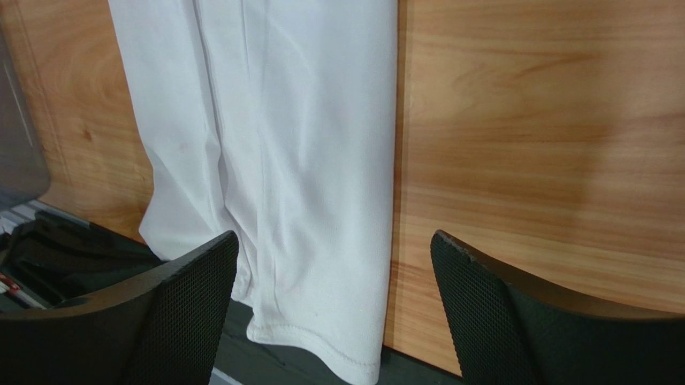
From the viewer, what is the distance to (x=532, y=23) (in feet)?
0.468

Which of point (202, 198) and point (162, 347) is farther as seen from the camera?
point (202, 198)

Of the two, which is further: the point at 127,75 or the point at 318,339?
the point at 127,75

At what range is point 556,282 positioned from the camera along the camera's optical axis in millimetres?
169

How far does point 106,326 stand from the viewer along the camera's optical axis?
0.208ft

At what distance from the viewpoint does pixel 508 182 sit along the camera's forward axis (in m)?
0.167

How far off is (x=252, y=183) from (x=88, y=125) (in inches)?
9.40

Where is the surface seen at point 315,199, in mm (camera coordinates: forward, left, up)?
(233, 15, -5)

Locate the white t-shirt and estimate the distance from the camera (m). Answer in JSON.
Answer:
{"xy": [305, 120], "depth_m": 0.217}

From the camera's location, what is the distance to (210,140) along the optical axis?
270 mm

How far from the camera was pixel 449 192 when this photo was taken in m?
0.184

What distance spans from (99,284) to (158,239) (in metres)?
0.065

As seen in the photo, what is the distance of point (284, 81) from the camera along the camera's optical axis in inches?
8.51

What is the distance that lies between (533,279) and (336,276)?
0.535ft

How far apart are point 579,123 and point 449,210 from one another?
71 mm

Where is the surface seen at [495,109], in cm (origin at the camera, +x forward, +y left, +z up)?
(16.0, -7.3, 3.8)

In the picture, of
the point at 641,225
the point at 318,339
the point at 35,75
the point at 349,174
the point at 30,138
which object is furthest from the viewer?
the point at 30,138

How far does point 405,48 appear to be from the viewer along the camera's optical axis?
17.3 centimetres
